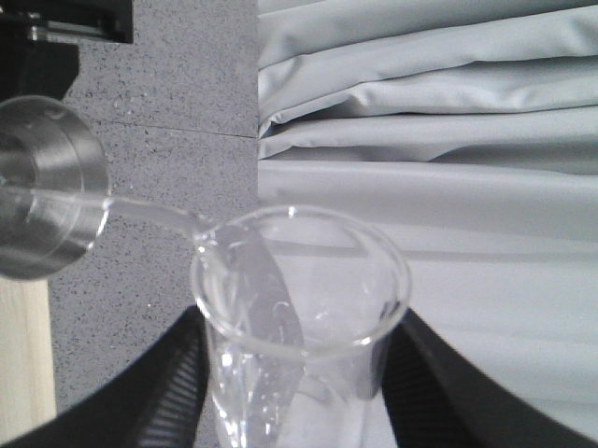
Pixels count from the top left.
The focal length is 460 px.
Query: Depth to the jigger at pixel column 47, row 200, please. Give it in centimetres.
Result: 12.6cm, roughly.
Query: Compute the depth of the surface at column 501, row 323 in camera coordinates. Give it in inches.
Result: That's 21.0in.
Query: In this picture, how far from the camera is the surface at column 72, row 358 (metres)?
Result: The surface at column 72, row 358 sits about 0.319m away.
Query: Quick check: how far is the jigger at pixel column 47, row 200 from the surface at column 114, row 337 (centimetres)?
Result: Close to 26.3cm.
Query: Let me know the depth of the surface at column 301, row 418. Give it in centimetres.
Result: Looks like 12.6cm.
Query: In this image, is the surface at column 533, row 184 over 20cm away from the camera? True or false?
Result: true
